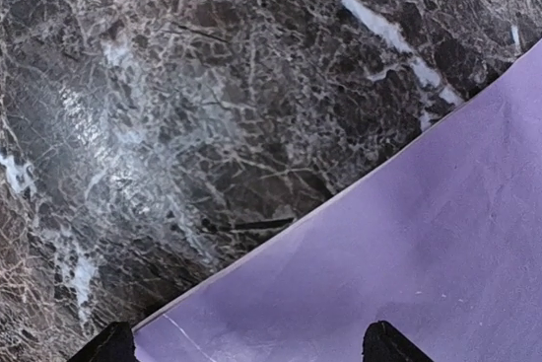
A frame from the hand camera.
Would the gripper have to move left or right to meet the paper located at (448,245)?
right

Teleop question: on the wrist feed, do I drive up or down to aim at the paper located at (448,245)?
up

